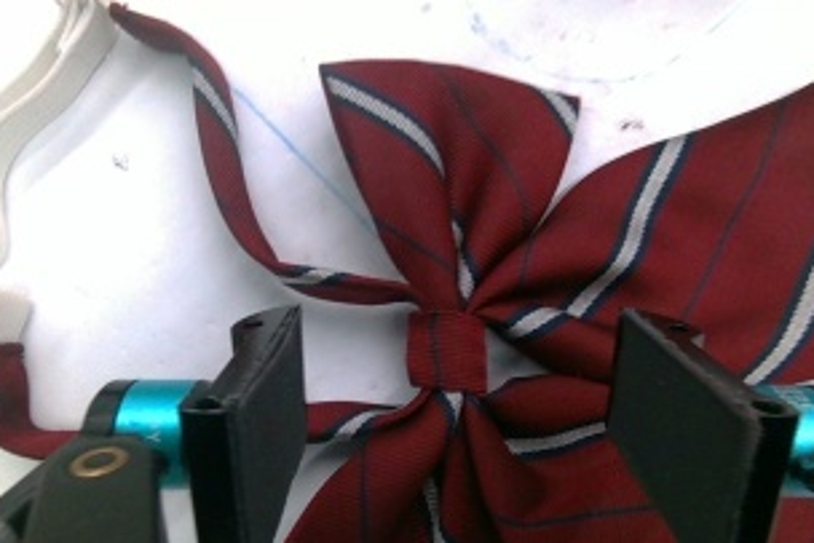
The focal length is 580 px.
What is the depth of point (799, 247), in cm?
12.3
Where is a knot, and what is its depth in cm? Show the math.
Location: (445, 354)
Edges: (447, 311), (447, 389)
Span in pixels = 389 - 311 = 78 px
Real span ≈ 1.5 cm
Depth = focal length × real span / span in pixels = 580 × 1.5 / 78 = 11.2 cm
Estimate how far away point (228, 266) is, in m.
0.135
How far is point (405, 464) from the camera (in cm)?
10.9
